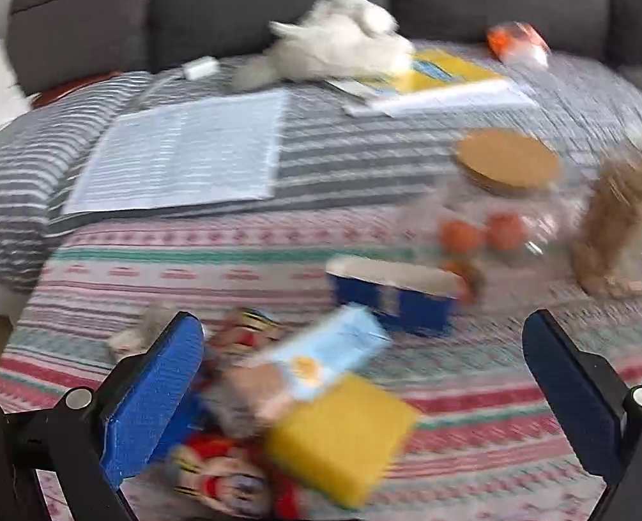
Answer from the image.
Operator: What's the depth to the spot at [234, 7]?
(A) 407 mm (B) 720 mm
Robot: B
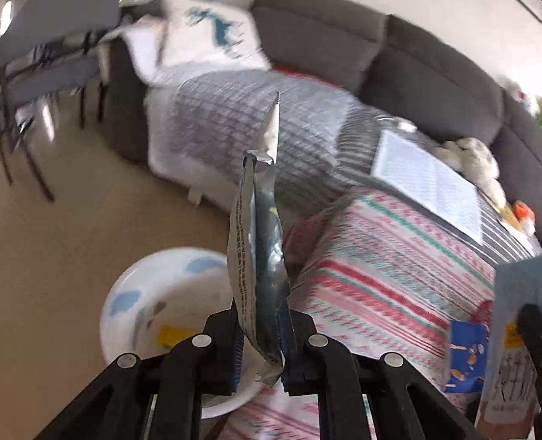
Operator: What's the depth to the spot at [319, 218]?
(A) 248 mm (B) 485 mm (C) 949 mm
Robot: B
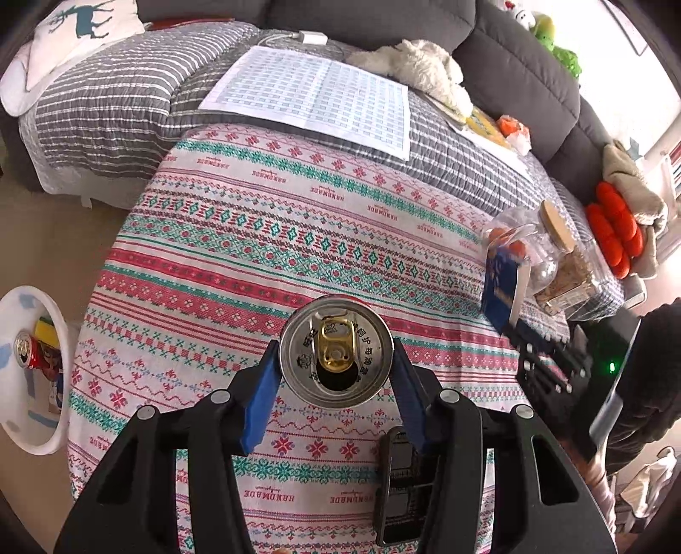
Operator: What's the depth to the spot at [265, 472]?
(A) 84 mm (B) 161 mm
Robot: B
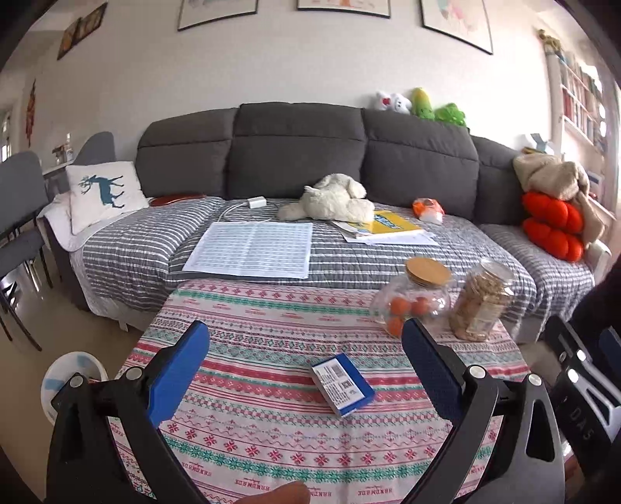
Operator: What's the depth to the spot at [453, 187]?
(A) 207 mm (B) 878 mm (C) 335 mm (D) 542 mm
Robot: B
